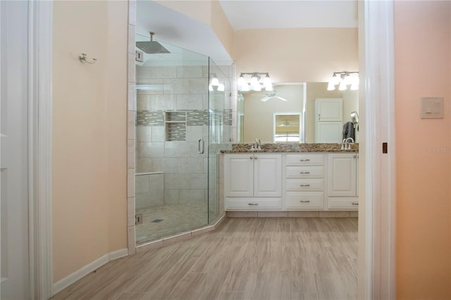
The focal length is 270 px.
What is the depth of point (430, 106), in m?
1.167
